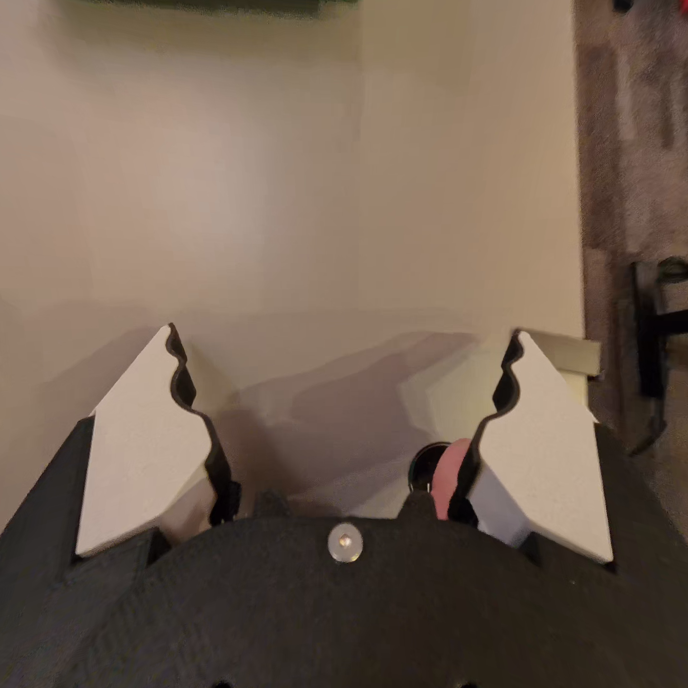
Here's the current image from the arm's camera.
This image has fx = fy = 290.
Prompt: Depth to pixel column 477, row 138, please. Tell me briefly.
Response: 0.17 m from the camera.

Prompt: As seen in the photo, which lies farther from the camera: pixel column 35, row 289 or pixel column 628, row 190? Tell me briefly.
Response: The farther one is pixel column 628, row 190.

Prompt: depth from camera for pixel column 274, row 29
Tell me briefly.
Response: The camera is 0.17 m from pixel column 274, row 29.

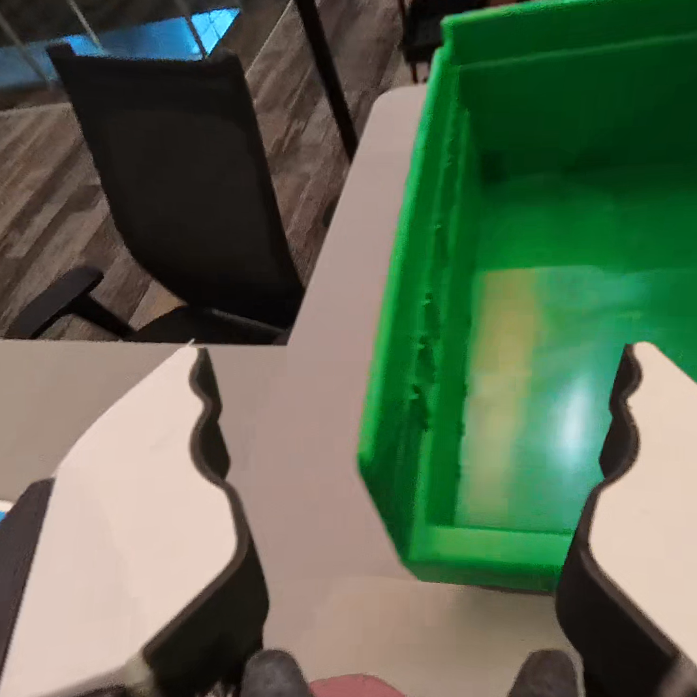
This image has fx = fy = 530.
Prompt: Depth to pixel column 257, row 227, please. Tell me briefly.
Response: 0.98 m from the camera.

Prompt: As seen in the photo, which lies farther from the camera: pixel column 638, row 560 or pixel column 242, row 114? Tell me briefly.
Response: The farther one is pixel column 242, row 114.

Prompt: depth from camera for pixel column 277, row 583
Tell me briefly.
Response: The camera is 0.24 m from pixel column 277, row 583.

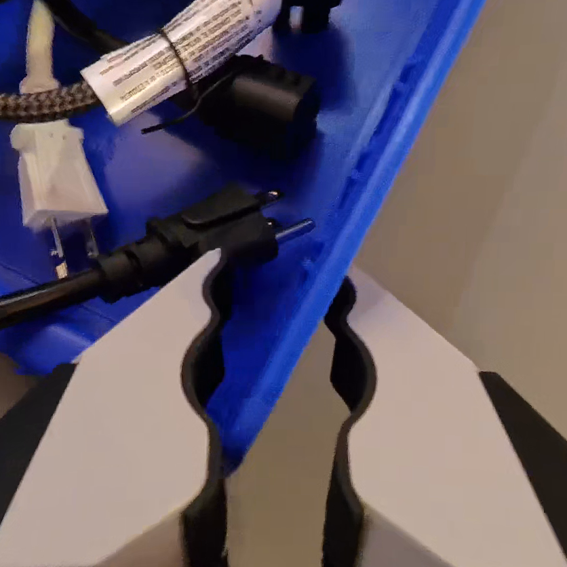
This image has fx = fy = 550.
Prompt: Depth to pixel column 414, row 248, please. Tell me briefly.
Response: 0.20 m from the camera.

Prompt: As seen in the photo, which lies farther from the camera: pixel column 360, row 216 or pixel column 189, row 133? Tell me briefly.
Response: The farther one is pixel column 189, row 133.

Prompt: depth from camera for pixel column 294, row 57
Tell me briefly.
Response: The camera is 0.21 m from pixel column 294, row 57.

